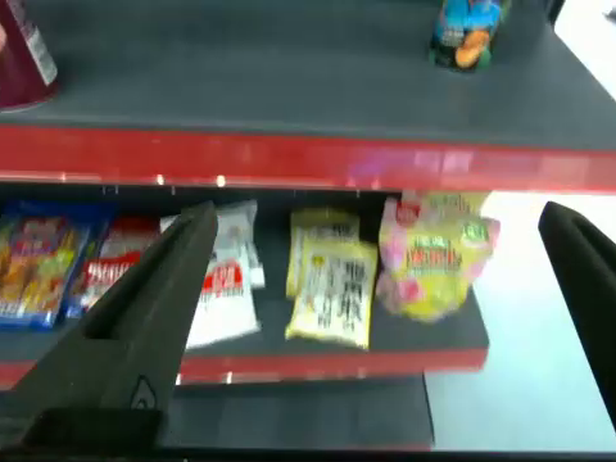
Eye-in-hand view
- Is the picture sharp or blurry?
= Blurry
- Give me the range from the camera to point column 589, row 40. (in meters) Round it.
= 2.57
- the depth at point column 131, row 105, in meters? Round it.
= 0.35
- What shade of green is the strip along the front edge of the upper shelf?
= Red
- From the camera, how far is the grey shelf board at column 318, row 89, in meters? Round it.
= 0.38
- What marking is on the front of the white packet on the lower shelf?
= A red patch with pale lettering
